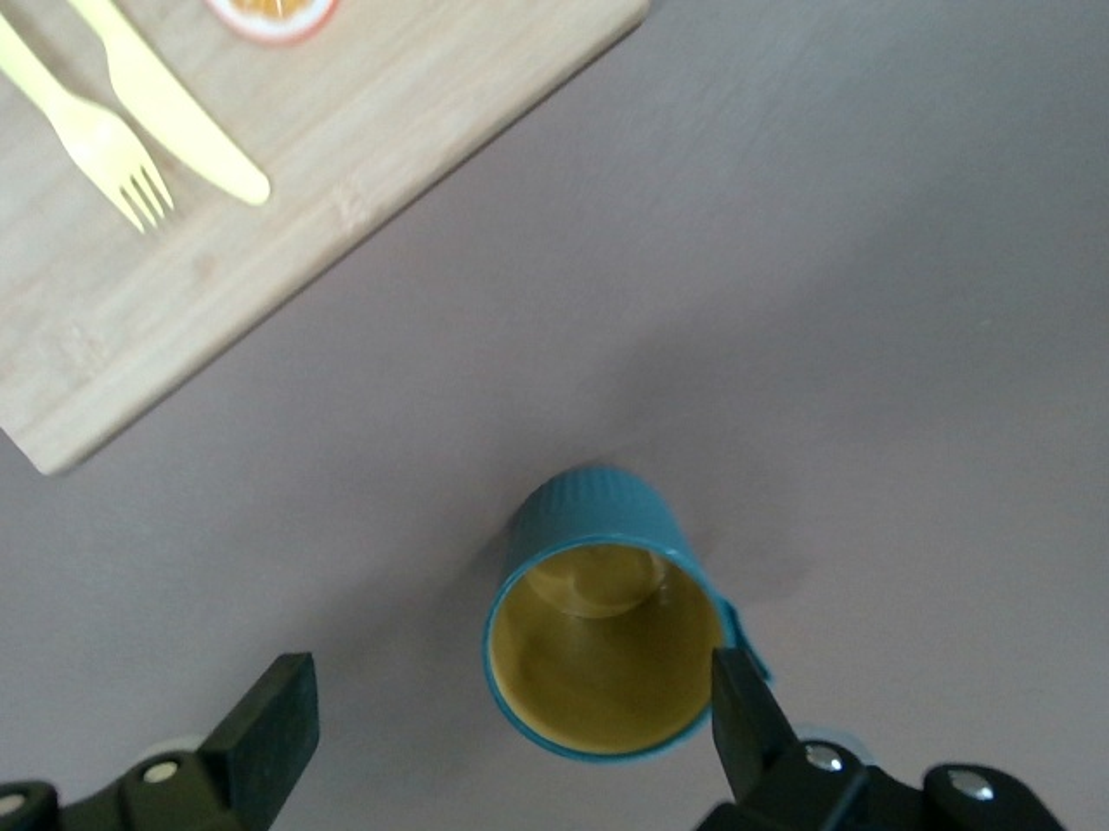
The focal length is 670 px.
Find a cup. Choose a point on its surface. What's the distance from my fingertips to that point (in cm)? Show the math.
Where the fingertips would meet: pixel (514, 662), depth ≈ 16.4 cm
Cup: pixel (607, 624), depth ≈ 29.1 cm
Forward = object depth - fingertip depth = 29.1 - 16.4 = 12.7 cm
Right of the fingertips ≈ 3.2 cm
Down from the fingertips ≈ 3.0 cm
Distance = √(forward² + right² + down²) = √(12.7² + 3.2² + 3.0²) = 13.4 cm
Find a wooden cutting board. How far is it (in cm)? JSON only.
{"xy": [356, 116], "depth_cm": 26.0}
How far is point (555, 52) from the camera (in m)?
0.256
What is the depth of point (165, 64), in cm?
25.4
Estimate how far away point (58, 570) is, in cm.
31.0
